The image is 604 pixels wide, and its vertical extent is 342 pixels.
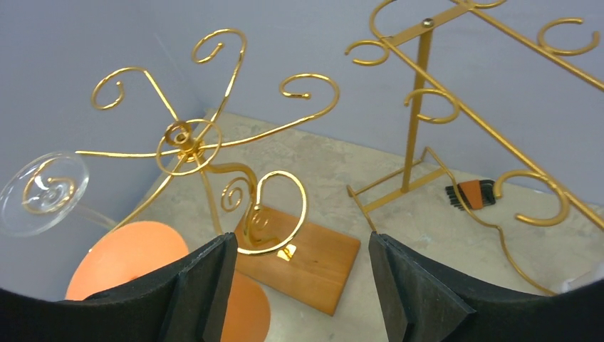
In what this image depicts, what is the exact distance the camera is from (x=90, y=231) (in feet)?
1.97

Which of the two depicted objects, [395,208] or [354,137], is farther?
[354,137]

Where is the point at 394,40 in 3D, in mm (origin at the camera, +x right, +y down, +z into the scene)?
(70, -108, 248)

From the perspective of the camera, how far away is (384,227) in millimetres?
513

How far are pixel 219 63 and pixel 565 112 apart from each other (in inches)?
22.28

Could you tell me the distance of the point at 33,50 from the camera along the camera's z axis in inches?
17.85

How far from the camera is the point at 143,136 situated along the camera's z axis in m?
0.65

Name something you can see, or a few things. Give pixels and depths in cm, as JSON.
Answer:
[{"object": "empty hook", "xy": [275, 213], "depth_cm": 54.7}]

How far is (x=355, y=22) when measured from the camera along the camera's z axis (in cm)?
40.6

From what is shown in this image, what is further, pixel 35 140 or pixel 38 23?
pixel 35 140

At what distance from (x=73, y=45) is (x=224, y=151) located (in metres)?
0.31

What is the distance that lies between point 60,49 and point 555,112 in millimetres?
716

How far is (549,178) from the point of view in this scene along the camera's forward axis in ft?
0.53

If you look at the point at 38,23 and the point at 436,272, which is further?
the point at 38,23

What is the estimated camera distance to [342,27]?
0.42 metres

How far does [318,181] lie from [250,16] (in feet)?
0.99

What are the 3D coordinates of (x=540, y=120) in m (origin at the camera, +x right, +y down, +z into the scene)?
(0.303, -0.070, 0.397)

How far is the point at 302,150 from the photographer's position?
0.64 metres
